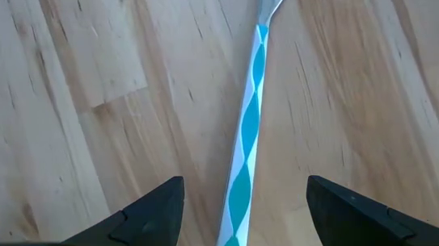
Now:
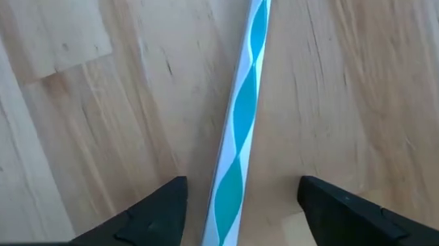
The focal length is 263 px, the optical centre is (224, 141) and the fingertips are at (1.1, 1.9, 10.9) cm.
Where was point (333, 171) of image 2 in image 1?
[325, 173]
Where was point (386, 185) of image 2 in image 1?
[369, 184]
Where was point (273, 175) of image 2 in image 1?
[277, 179]
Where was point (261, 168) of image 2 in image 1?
[267, 173]
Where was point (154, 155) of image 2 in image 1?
[179, 163]
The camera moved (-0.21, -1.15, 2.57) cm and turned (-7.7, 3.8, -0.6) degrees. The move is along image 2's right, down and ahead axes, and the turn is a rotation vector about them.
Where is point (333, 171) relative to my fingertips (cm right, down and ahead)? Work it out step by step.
In image 1: (325, 173)
Lens distortion: small
Corrected for the turn = (325, 173) rotated by (7.7, -3.8, 0.6) degrees = (305, 138)
Disparity in y = 138 − 171 = -33 px
Pixels from centre = 138 − 141 = -3 px
Depth = (focal length × move down − pixels from centre × move ahead) ÷ disparity = (263 × (-1.15) − (-3) × 2.57) ÷ (-33) = (-302.45 − (-7.71)) ÷ (-33) = -294.74 ÷ (-33) = 8.9 cm
Right of the camera = (x − centre x) × depth ÷ focal length = (333 − 224) × 8.9 ÷ 263 = 3.7 cm
Down from the camera = (y − centre y) × depth ÷ focal length = (171 − 141) × 8.9 ÷ 263 = 1.0 cm
From the fingertips = (right, down, depth) − fingertips = (3.7, 1.0, 8.9) − (1.1, 1.9, 10.9) = (2.6, -0.9, -2.0) cm
Between the fingers? maybe
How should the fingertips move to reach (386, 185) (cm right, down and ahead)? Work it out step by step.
In image 1: (369, 184)
Lens distortion: small
Corrected for the turn = (369, 184) rotated by (7.7, -3.8, 0.6) degrees = (345, 149)
Disparity in x = 345 − 386 = -41 px
Pixels from centre = 345 − 224 = 121 px
Depth = (focal length × move right − pixels from centre × move ahead) ÷ disparity = (263 × (-0.21) − 121 × 2.57) ÷ (-41) = (-55.23 − 310.97) ÷ (-41) = -366.2 ÷ (-41) = 8.9 cm
Right of the camera = (x − centre x) × depth ÷ focal length = (386 − 224) × 8.9 ÷ 263 = 5.5 cm
Down from the camera = (y − centre y) × depth ÷ focal length = (185 − 141) × 8.9 ÷ 263 = 1.5 cm
From the fingertips = (right, down, depth) − fingertips = (5.5, 1.5, 8.9) − (1.1, 1.9, 10.9) = (4.4, -0.4, -2.0) cm
Between the fingers? maybe
